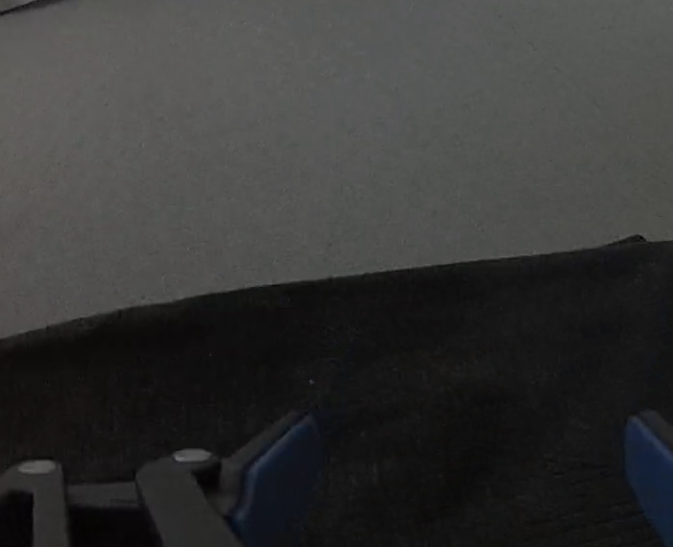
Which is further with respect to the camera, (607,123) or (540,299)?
(607,123)

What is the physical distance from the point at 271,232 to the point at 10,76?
0.713ft

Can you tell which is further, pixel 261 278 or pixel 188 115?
pixel 188 115

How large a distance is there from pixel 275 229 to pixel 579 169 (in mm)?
143

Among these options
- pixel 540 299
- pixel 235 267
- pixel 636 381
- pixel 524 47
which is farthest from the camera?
pixel 524 47

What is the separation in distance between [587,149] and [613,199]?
0.033m

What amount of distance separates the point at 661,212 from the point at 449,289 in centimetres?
11.2

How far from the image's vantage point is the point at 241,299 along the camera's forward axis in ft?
0.880

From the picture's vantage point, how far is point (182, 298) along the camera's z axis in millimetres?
293

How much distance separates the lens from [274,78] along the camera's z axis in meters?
0.371

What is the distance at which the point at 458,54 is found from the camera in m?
0.374

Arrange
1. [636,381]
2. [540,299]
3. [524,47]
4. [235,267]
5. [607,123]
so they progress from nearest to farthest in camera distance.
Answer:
[636,381] < [540,299] < [235,267] < [607,123] < [524,47]

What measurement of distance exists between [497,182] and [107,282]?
18.0 centimetres

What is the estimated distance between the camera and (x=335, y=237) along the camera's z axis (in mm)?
306

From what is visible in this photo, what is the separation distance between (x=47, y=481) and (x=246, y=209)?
23.6 cm

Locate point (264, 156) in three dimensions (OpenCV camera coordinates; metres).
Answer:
(-0.035, -0.055, 0.338)

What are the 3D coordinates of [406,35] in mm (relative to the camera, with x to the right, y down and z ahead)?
(36, -134, 387)

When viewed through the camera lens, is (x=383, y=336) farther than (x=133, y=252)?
No

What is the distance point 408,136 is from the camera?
1.113 feet

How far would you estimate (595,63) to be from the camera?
36.4 cm

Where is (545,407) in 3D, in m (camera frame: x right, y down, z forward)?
(0.071, 0.047, 0.238)

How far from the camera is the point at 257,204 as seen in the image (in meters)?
0.320

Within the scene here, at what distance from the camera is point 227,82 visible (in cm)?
37.2
